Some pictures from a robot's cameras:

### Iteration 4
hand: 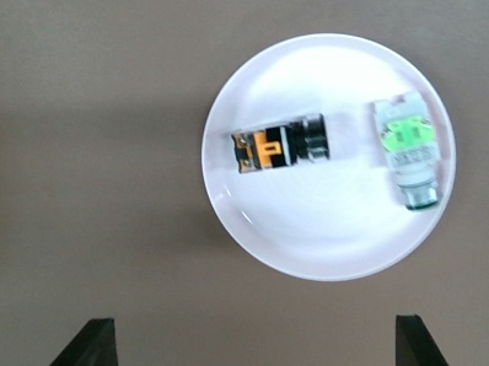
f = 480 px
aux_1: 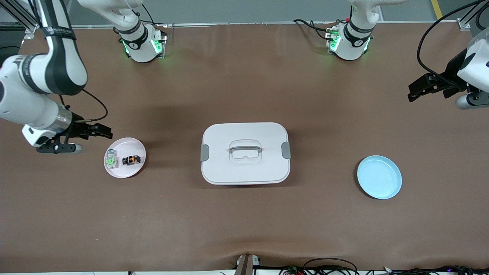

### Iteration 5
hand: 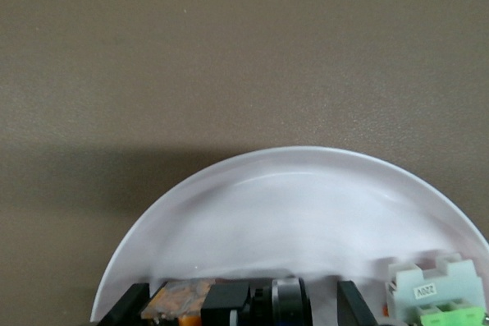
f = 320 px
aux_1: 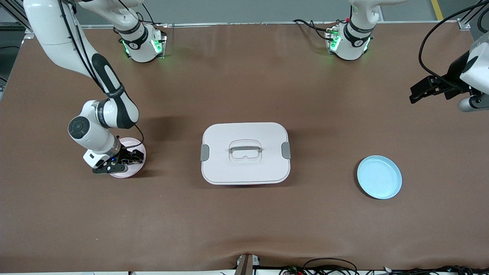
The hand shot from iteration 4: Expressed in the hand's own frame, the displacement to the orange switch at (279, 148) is one centimetre right, four centimetres up and seventeen centimetres forward.
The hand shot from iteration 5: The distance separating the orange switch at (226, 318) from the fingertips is five centimetres.
